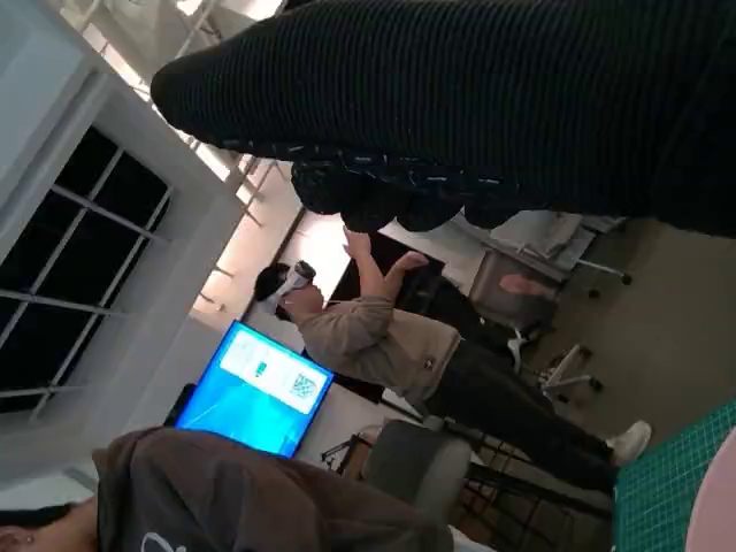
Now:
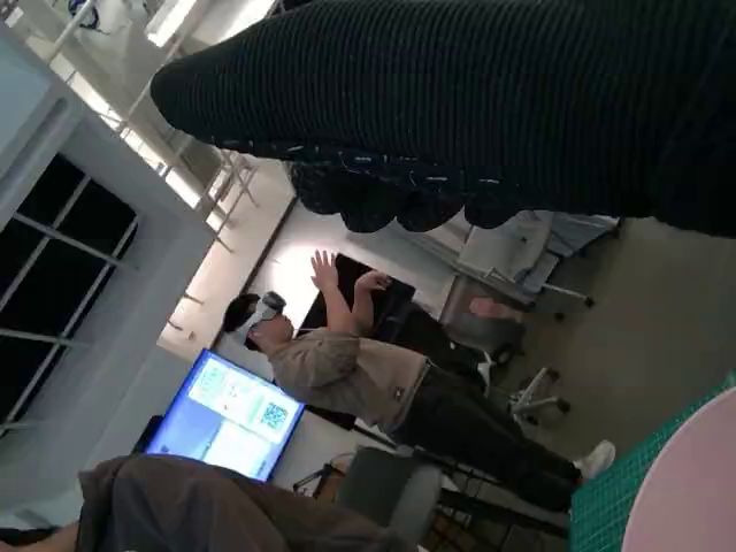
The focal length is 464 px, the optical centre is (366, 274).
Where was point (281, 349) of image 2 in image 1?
[312, 317]
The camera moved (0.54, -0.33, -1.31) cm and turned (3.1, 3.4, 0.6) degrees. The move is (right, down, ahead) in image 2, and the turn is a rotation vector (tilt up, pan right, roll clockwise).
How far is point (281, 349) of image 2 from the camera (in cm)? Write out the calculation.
Same point in image 1: (312, 317)
Lens distortion: small
Without the rotation = (312, 317) rotated by (-3.1, -3.4, -0.6) degrees = (284, 344)
Shift in y = 344 - 349 = -5 px, too small to triangulate
Depth by eye ≈ 142.6 cm
